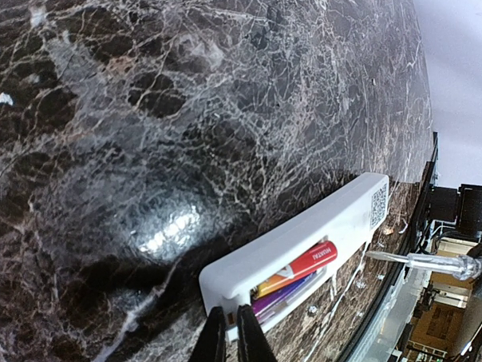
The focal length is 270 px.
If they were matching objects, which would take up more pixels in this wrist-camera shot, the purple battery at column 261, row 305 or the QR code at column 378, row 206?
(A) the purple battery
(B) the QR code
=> A
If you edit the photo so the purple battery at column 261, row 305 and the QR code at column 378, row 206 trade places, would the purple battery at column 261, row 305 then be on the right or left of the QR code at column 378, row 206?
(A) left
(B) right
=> B
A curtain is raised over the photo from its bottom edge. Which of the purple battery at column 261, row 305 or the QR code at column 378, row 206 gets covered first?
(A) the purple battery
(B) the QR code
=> A
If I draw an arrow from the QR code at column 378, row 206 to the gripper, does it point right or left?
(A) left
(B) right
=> A
